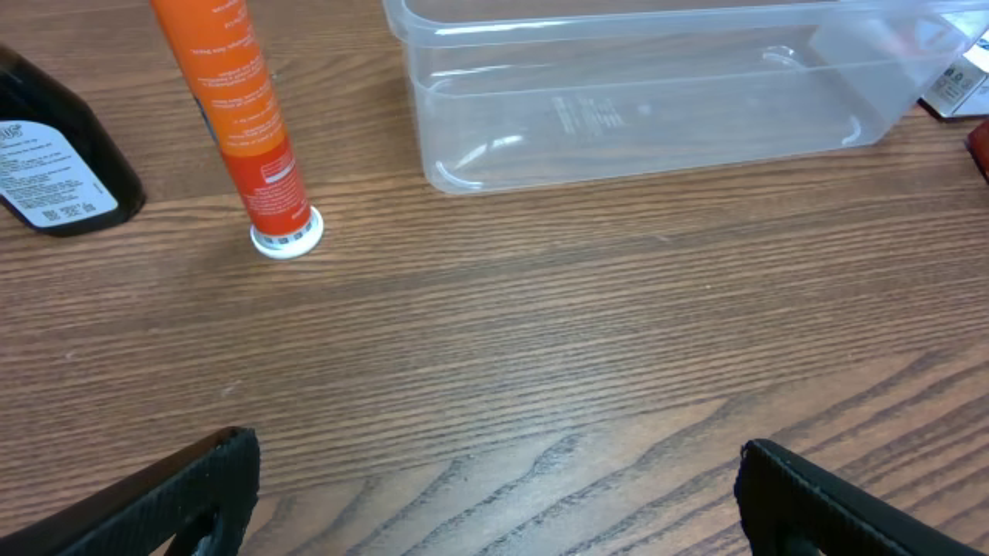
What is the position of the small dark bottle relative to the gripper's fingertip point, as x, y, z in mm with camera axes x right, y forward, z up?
-191, 128, 77
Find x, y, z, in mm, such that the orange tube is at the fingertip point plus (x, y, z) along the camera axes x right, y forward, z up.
-89, 60, 113
